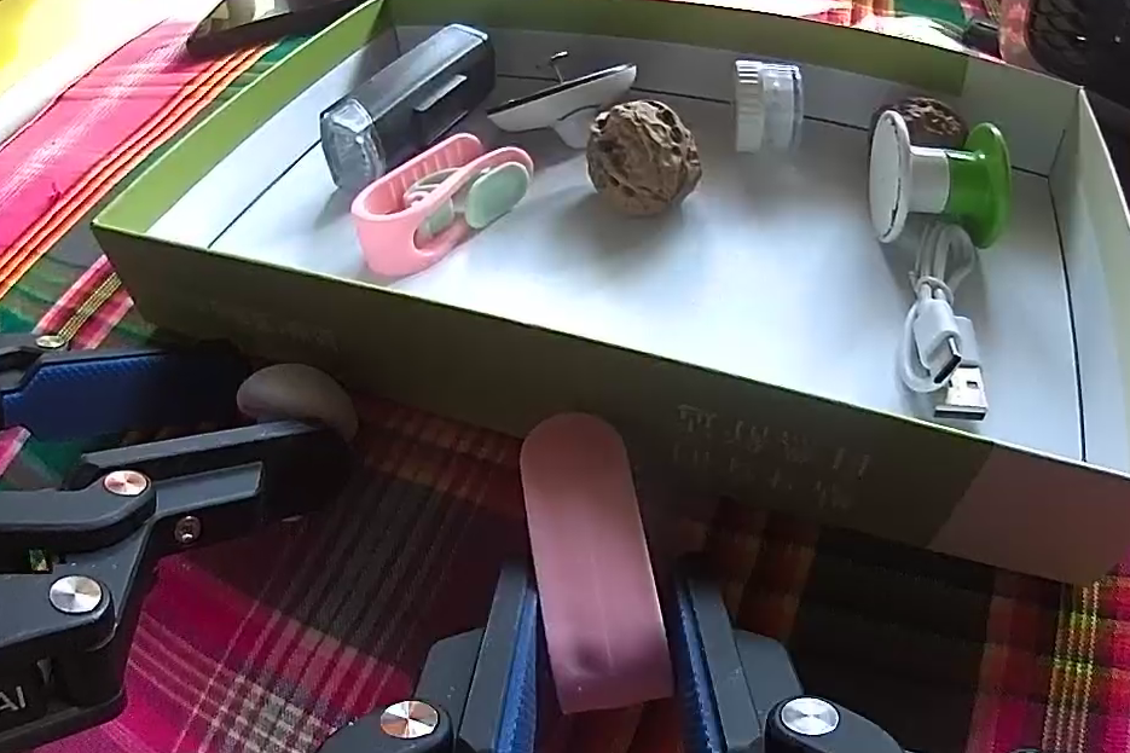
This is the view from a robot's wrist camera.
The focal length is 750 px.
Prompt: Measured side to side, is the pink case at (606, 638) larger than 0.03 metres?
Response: No.

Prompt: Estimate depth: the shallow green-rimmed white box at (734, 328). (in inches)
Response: 6.6 inches.

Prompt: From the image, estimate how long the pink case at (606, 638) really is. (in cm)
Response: 4.8 centimetres.

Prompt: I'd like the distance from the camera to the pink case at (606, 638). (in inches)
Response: 4.1 inches.

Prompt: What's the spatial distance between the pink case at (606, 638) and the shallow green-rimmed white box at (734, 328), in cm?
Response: 8.6 centimetres.

